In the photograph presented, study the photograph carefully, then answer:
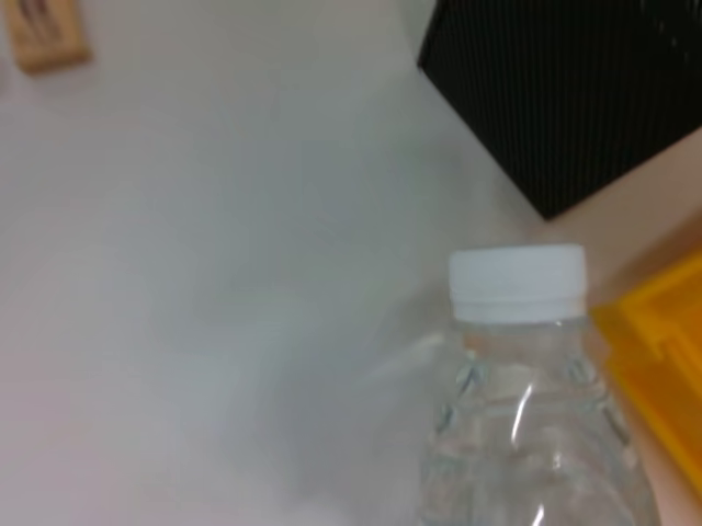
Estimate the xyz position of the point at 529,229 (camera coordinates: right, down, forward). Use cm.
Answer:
(5.8, -1.2, 22.6)

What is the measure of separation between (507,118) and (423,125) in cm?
3.3

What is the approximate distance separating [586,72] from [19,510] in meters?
0.201

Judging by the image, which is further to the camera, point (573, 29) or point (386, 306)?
point (386, 306)

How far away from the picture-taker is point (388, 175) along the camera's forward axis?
224mm

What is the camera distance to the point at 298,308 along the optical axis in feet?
0.708

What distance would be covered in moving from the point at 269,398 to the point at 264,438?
0.012m

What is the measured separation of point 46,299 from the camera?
210 mm

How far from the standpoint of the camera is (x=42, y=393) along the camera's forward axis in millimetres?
206

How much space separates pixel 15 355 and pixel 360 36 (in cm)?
15.2

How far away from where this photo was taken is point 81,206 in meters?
0.215

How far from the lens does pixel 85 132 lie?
0.716 feet

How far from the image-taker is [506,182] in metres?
0.227

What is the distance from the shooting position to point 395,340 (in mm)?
217

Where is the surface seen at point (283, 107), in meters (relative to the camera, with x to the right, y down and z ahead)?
(-0.025, -0.053, 0.225)

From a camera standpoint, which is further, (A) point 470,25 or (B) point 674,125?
(A) point 470,25

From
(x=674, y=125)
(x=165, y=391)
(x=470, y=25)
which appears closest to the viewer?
(x=674, y=125)

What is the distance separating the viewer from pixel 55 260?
0.695 ft

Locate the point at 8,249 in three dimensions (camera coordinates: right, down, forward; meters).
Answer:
(-0.110, -0.005, 0.211)

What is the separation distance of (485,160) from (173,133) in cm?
10.5

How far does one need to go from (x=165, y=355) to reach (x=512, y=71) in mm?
135

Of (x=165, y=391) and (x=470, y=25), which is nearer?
(x=470, y=25)

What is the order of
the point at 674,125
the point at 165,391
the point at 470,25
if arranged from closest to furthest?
1. the point at 674,125
2. the point at 470,25
3. the point at 165,391
